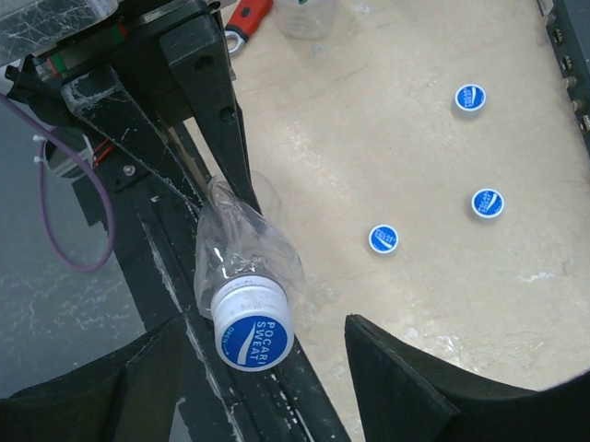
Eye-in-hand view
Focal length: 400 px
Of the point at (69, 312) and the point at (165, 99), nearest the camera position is the point at (165, 99).
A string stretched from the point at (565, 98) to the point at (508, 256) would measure 17 centimeters.
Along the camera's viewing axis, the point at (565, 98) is 41 centimeters out.
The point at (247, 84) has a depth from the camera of 48 centimeters.
